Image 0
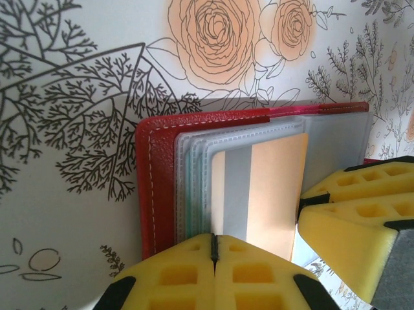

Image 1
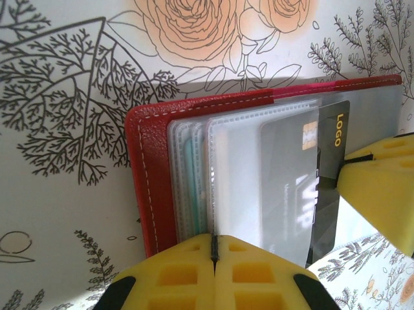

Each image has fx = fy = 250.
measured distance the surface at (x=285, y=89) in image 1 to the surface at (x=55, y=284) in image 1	11cm
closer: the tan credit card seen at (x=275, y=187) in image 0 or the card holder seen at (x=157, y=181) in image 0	the card holder
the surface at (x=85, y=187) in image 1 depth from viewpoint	8cm
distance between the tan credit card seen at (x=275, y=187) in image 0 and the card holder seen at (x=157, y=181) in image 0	5cm
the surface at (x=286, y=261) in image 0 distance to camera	7cm
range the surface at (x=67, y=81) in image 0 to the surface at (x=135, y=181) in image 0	4cm
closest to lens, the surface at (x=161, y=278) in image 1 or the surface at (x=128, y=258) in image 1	the surface at (x=161, y=278) in image 1
